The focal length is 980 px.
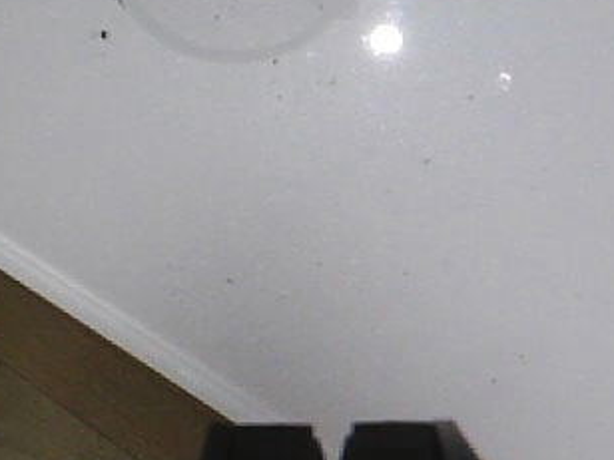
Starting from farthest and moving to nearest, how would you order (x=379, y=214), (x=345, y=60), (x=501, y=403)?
(x=345, y=60) → (x=379, y=214) → (x=501, y=403)

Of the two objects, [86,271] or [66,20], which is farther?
[66,20]

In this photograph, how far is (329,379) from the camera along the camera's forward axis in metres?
0.328

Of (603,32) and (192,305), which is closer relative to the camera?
(192,305)

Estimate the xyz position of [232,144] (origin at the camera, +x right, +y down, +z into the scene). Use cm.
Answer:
(-2.7, -3.1, 36.0)

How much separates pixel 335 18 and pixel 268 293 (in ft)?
0.379

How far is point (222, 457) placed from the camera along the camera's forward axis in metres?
0.105

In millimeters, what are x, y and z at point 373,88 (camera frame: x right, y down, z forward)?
(25, -53, 370)

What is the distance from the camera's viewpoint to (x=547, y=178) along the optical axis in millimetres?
358

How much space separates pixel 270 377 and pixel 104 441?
0.853m

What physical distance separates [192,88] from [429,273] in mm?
113

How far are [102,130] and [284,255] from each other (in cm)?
8.2

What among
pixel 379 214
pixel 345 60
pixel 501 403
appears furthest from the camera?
pixel 345 60

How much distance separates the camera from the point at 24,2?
38.1 centimetres

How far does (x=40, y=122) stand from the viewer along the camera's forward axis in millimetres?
361

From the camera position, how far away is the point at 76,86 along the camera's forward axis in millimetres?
367

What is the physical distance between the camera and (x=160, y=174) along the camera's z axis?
35.4 centimetres

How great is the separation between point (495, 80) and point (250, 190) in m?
0.103

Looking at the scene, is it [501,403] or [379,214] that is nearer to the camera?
[501,403]

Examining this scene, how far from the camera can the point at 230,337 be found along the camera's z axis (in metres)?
0.332

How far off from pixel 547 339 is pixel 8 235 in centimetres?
18.9

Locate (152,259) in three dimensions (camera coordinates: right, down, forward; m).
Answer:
(-0.054, 0.010, 0.342)

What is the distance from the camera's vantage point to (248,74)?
372mm
